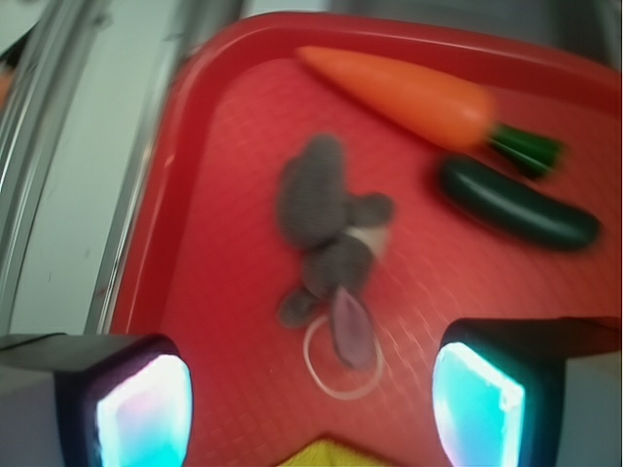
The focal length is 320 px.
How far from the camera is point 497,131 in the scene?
16.9 centimetres
